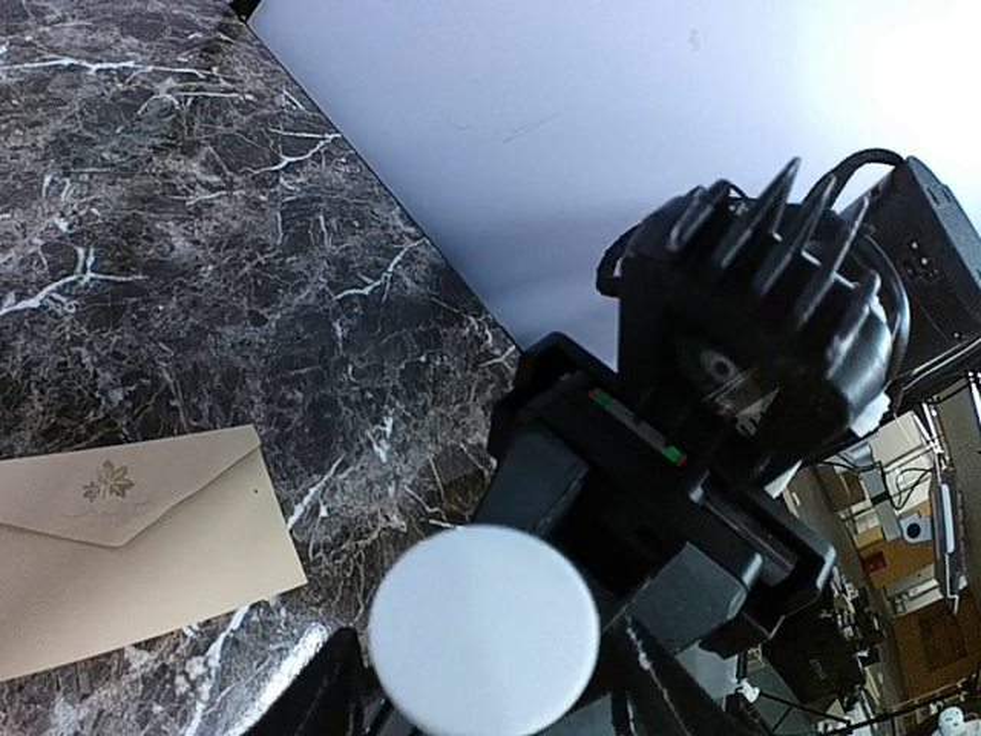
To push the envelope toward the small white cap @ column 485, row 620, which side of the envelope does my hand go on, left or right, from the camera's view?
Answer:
left
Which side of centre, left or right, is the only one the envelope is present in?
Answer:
left
